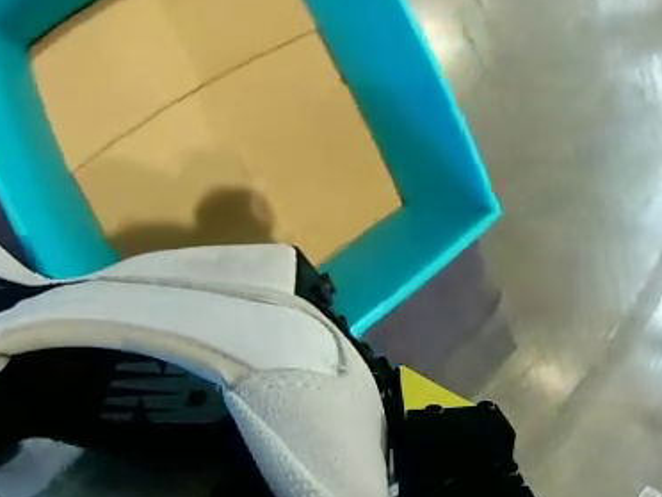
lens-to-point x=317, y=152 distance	35.9 cm
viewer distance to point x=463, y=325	47.2 cm
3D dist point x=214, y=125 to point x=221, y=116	1.1 cm
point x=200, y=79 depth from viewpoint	30.8 cm
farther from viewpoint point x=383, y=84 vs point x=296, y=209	Point x=296, y=209
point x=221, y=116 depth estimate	32.2 cm
